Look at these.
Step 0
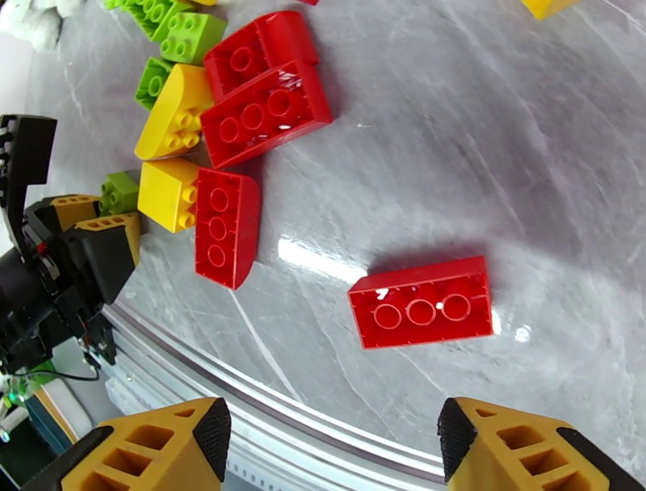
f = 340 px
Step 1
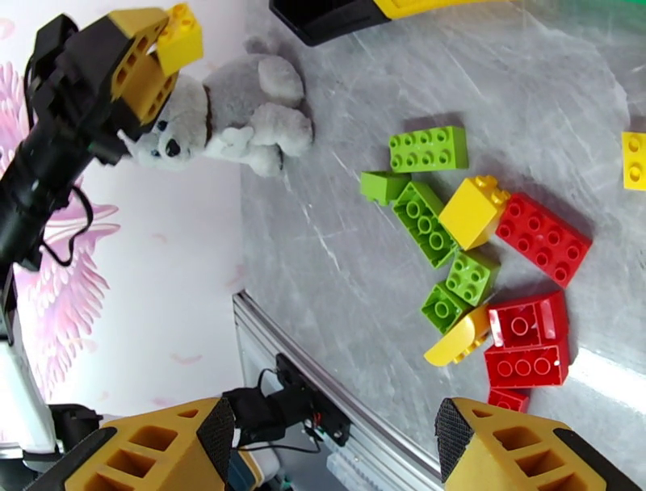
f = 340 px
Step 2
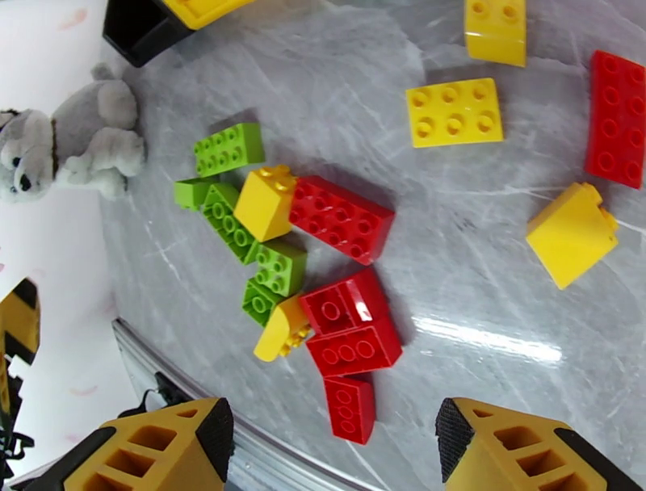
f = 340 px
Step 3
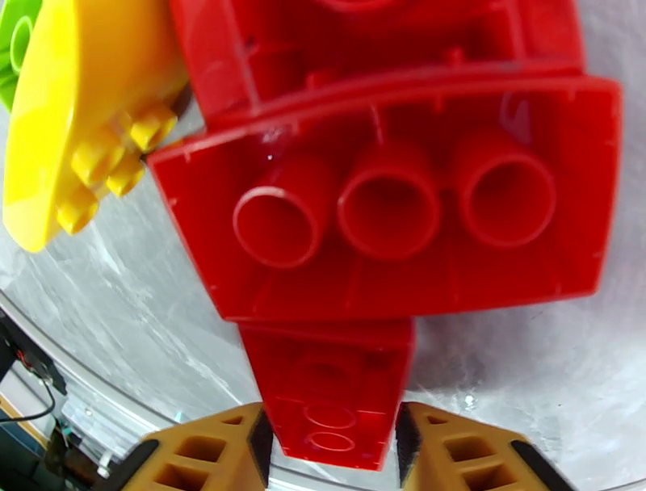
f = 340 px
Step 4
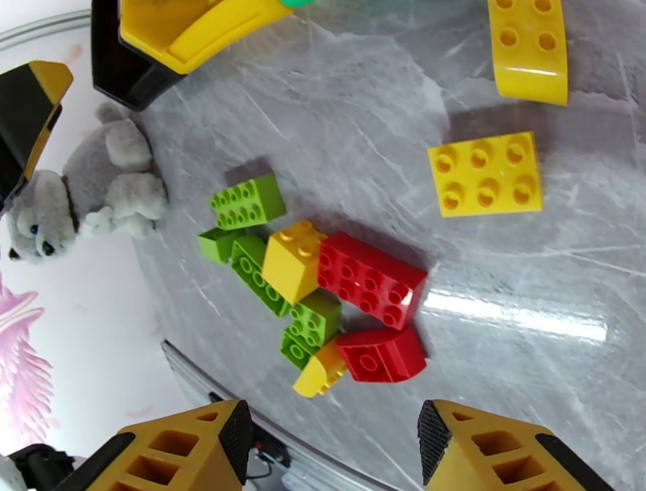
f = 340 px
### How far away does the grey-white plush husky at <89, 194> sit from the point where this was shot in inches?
11.9

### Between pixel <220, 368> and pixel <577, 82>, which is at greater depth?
pixel <220, 368>

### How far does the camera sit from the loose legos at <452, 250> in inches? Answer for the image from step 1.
9.4

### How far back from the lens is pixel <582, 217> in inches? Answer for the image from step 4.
4.8

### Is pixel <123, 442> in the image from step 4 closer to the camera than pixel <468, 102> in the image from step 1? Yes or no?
yes

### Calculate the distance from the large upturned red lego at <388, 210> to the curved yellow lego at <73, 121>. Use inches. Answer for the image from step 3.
1.8

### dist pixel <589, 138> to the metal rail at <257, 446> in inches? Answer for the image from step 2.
18.5

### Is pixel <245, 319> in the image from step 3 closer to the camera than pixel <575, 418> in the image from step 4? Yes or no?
yes

